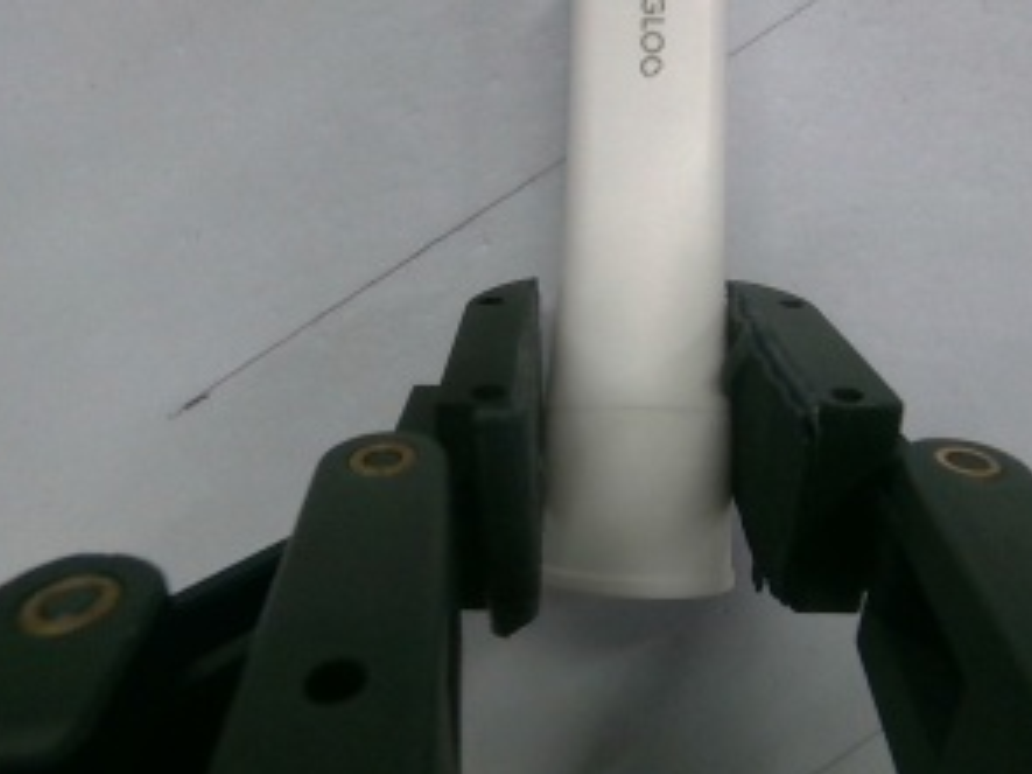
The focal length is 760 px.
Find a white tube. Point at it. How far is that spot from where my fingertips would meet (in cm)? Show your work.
Where the fingertips would meet: at (614, 387), depth ≈ 10.8 cm
White tube: at (638, 411), depth ≈ 8.7 cm
Ahead = object depth - fingertip depth = 8.7 - 10.8 = -2.1 cm
Right of the fingertips ≈ 0.2 cm
Down from the fingertips ≈ 0.4 cm
Distance = √(ahead² + right² + down²) = √((-2.1)² + 0.2² + 0.4²) = 2.1 cm
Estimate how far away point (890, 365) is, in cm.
11.0
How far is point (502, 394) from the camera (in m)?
0.075
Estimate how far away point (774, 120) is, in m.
0.111
